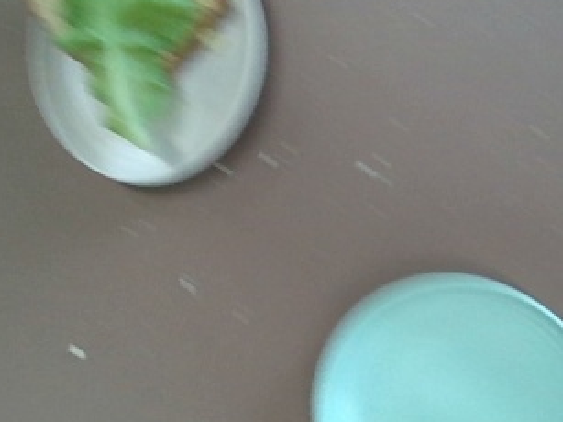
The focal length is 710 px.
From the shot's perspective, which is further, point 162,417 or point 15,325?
point 15,325

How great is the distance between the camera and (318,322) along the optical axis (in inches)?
20.26

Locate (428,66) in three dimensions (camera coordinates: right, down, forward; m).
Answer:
(0.099, -0.097, 0.474)

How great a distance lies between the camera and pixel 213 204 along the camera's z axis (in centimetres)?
55.1

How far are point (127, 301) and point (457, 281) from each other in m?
0.280

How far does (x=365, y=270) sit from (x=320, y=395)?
3.63 inches

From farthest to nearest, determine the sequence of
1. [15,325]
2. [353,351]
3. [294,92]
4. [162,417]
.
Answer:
[15,325]
[162,417]
[294,92]
[353,351]

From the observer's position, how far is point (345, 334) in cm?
47.8

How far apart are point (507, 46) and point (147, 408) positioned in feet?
1.285

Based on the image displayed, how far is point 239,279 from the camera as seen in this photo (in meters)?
0.543

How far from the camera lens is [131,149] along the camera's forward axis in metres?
0.573

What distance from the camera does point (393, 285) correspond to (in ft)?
1.600

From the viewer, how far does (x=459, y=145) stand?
466 mm

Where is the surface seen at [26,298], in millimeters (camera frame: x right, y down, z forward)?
(-218, 76, 638)

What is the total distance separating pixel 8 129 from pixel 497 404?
464 millimetres

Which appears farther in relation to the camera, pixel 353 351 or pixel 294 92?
pixel 294 92

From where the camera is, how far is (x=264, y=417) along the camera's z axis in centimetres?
53.7

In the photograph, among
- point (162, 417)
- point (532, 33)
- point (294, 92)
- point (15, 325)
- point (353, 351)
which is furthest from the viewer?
point (15, 325)

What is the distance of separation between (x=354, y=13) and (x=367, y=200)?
130 mm

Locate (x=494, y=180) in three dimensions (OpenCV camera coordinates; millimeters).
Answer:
(140, -20, 455)

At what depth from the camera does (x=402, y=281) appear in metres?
0.484

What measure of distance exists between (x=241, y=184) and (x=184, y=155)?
0.049 m
